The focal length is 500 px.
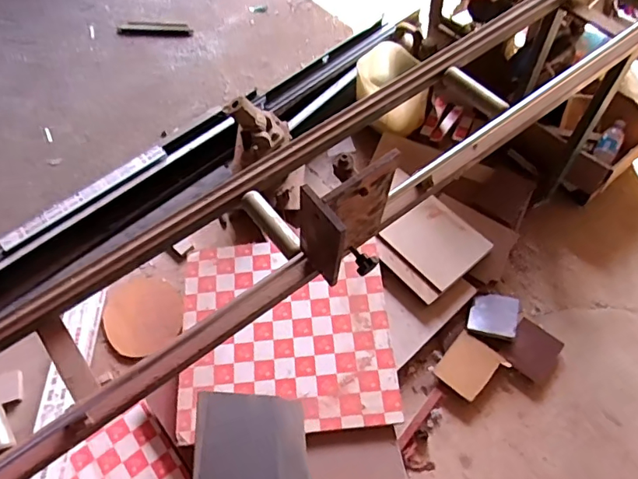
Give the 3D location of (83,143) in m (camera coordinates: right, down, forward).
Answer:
(-0.941, -0.384, 2.013)

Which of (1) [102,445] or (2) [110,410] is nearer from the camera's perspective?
(2) [110,410]

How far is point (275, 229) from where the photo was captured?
2.840ft

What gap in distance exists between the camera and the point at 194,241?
5.641 ft

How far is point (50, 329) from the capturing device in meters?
0.816

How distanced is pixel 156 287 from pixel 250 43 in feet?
4.226

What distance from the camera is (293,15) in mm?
2448

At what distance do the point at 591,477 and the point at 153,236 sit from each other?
1198mm

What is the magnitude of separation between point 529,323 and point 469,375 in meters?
0.246

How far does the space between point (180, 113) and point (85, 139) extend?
1.278 feet

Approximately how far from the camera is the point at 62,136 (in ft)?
6.650

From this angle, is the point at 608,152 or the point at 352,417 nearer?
the point at 352,417

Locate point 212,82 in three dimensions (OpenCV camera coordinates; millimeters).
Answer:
(-453, -672, 2149)

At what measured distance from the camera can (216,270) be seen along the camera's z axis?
1.452 meters

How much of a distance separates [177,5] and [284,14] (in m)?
0.575

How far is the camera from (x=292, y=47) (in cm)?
228.5

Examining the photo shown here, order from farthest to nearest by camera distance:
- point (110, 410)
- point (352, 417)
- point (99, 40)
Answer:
1. point (99, 40)
2. point (352, 417)
3. point (110, 410)

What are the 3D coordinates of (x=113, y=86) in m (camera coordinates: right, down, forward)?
(-0.899, -0.668, 2.200)

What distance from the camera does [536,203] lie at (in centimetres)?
165.6

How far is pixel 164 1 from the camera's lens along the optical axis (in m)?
2.590

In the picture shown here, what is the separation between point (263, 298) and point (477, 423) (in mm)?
836

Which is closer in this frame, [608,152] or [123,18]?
[608,152]

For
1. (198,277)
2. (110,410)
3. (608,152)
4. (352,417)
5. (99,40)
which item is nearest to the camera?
(110,410)
